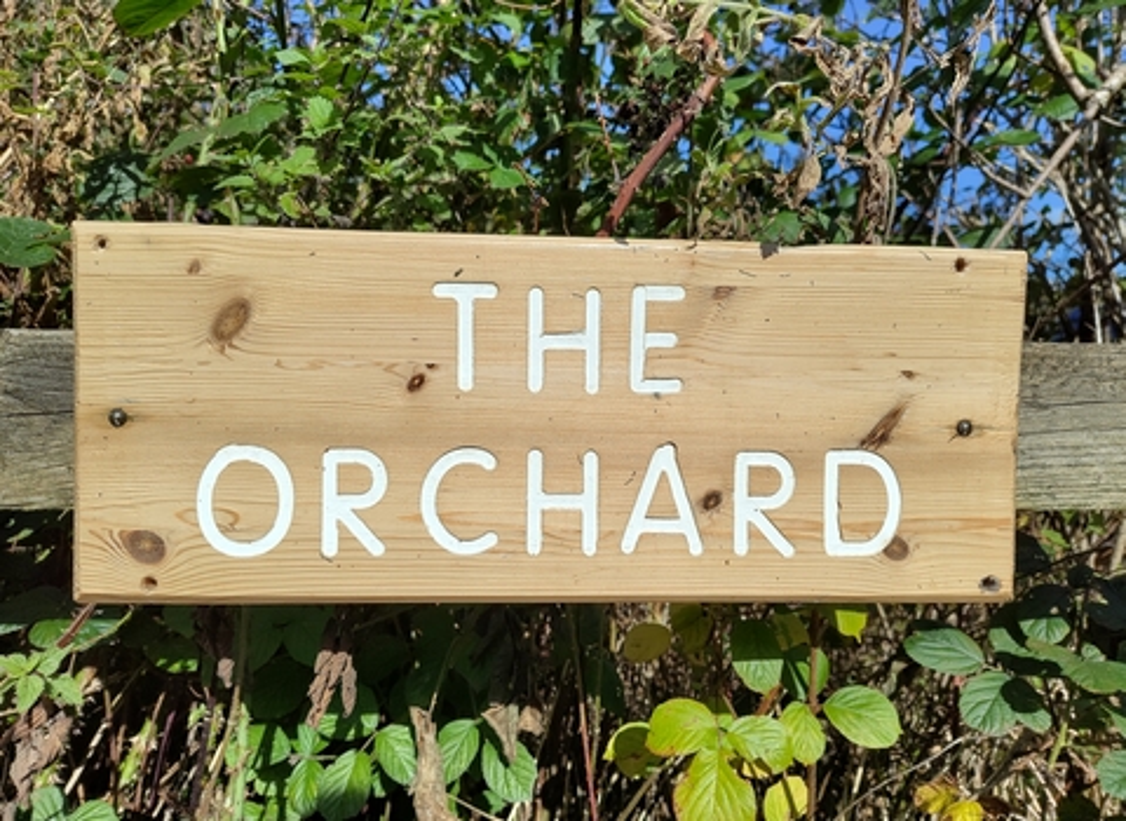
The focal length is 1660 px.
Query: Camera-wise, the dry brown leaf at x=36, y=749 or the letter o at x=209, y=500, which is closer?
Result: letter o
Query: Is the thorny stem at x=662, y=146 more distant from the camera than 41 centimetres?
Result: yes
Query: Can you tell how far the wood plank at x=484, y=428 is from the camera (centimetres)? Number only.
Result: 93.3
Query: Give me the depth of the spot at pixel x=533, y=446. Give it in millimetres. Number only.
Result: 935
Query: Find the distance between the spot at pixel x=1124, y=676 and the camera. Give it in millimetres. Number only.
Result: 1014
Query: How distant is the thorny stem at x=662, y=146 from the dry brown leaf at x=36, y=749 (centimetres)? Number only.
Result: 56.1
